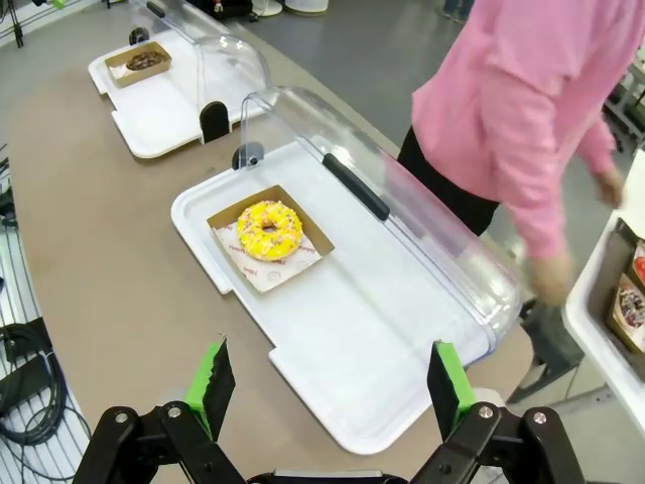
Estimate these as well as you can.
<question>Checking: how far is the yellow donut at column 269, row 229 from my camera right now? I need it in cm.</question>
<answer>Its depth is about 53.4 cm.</answer>
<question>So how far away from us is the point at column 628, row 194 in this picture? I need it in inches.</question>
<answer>Around 32.9 in.</answer>
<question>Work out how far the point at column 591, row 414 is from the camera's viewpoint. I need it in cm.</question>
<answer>Somewhere near 125.2 cm.</answer>
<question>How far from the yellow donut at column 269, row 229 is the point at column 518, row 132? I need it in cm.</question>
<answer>I get 37.5 cm.</answer>
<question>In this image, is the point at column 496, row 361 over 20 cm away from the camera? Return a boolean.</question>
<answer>true</answer>
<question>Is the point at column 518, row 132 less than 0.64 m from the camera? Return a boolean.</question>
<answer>true</answer>
